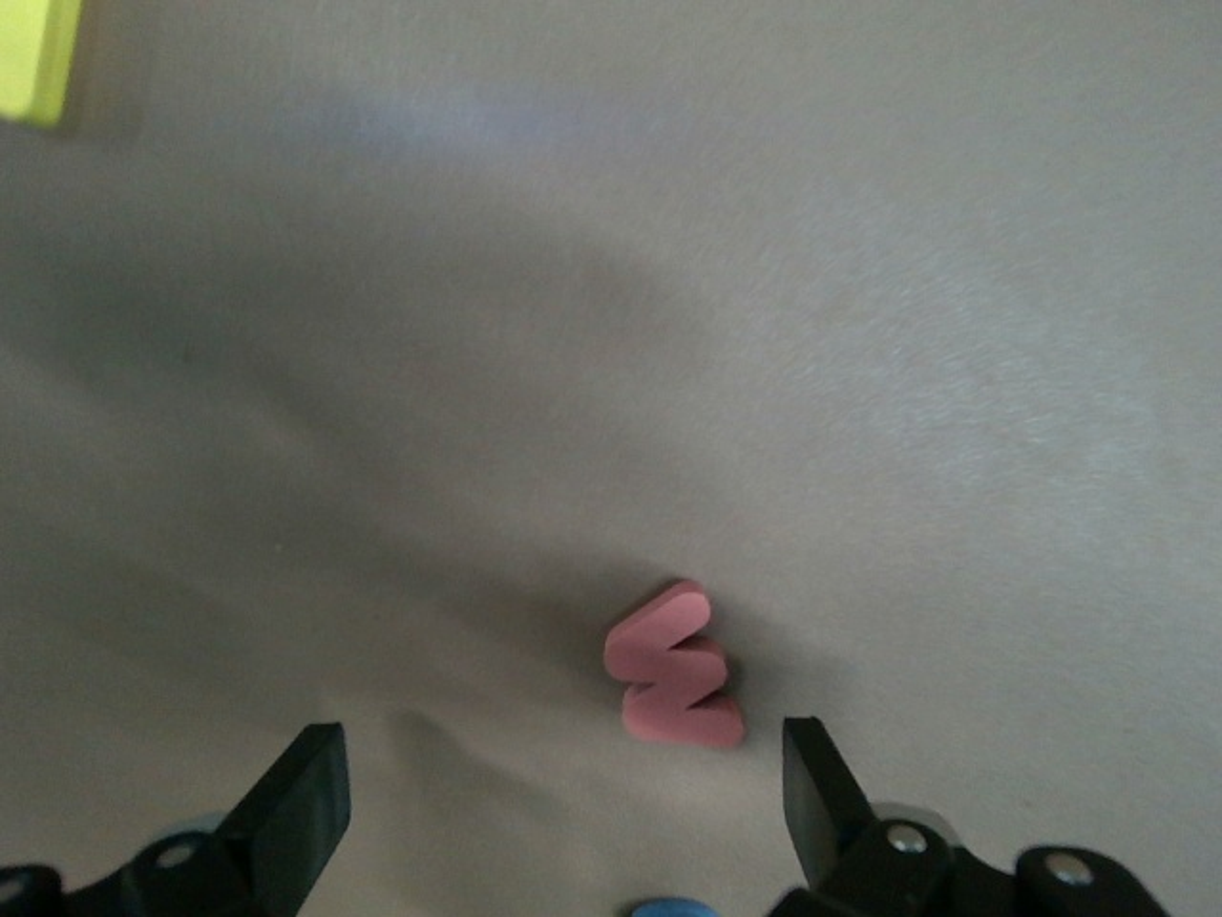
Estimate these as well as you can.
Before the grasp: does the pink letter fit within a 0.01 m grip aperture? No.
the depth at the pink letter? In m, please. Round it. 0.15
